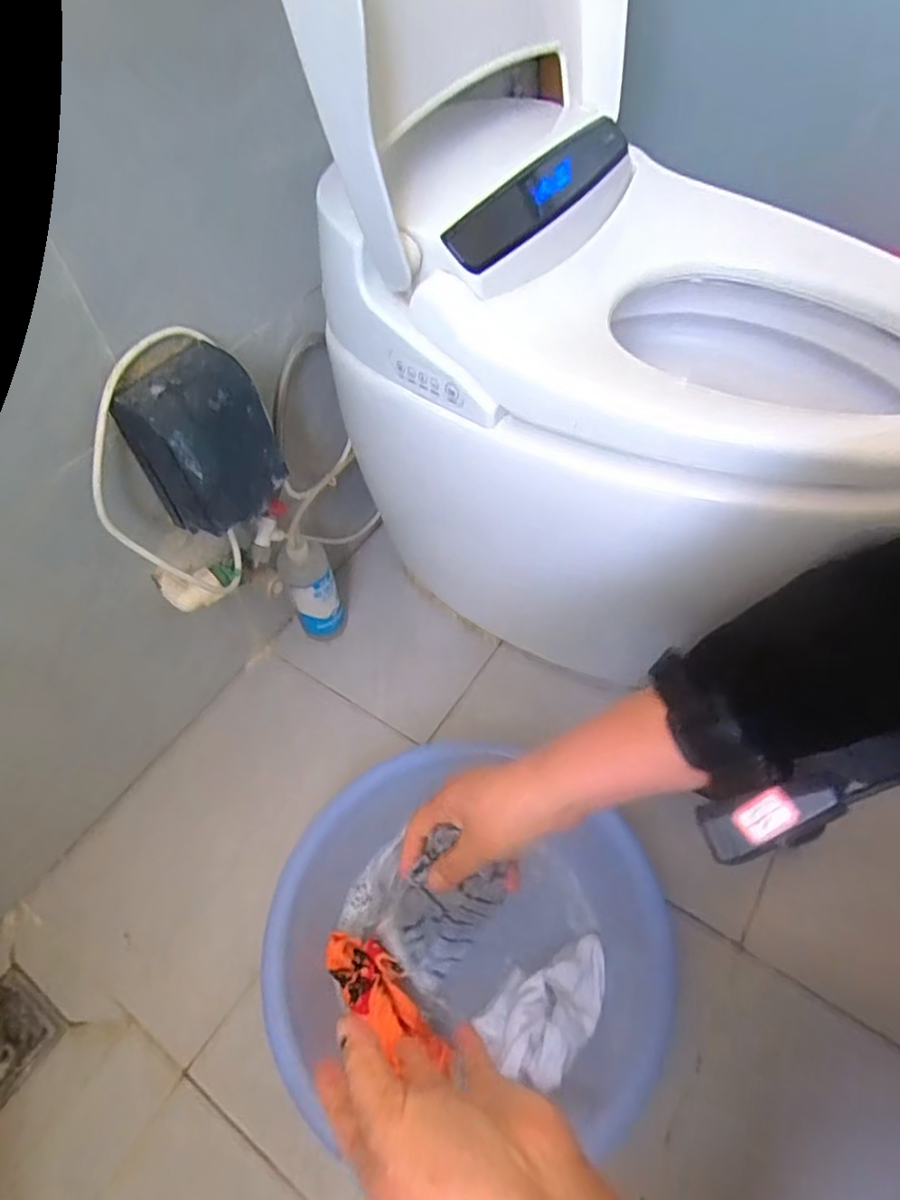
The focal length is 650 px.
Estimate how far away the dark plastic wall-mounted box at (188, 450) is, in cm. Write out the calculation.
Edges: (160, 360), (252, 522)
True span ≈ 17.9 cm
Apparent span = √((252 - 160)² + (522 - 360)²) = 186 px
Distance = focal length × true span / apparent span = 650 × 17.9 / 186 = 62.6 cm
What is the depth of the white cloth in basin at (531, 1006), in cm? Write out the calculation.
Edges: (600, 942), (498, 1069)
True span ≈ 15.8 cm
Apparent span = √((600 - 498)² + (1069 - 942)²) = 163 px
Distance = focal length × true span / apparent span = 650 × 15.8 / 163 = 63.0 cm
